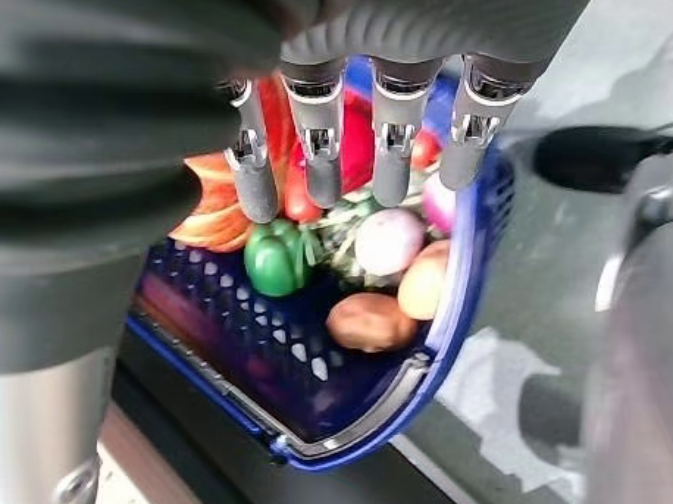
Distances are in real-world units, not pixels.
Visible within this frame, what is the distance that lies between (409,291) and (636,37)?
0.382m

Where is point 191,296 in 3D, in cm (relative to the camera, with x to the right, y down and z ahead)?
(-15.9, 4.9, 51.9)

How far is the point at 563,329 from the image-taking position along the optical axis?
2.025ft

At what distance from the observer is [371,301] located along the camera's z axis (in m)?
0.499

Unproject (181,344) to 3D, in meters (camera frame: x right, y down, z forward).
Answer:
(-0.149, 0.090, 0.448)

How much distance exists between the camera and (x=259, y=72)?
0.234ft

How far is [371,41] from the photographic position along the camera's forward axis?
9.7 cm

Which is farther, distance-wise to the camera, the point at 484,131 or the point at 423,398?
the point at 423,398

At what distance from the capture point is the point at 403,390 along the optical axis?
329 millimetres

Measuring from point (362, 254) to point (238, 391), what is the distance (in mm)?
181

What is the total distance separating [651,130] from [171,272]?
1.863 feet

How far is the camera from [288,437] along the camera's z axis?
389mm

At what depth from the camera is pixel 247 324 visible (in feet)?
1.650

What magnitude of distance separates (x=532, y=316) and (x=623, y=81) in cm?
29.9

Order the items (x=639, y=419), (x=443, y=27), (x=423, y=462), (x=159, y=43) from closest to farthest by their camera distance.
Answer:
(x=159, y=43), (x=443, y=27), (x=639, y=419), (x=423, y=462)

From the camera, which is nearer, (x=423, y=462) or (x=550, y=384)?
(x=550, y=384)

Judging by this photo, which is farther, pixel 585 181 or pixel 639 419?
pixel 585 181

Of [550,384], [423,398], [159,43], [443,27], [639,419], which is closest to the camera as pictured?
[159,43]

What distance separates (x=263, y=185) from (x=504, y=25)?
0.090 meters

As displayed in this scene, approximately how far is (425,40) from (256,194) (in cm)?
8.3

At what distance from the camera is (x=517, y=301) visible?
64.7cm

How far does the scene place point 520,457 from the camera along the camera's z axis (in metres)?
0.677

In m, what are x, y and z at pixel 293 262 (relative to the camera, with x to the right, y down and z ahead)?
(-0.048, 0.012, 0.530)
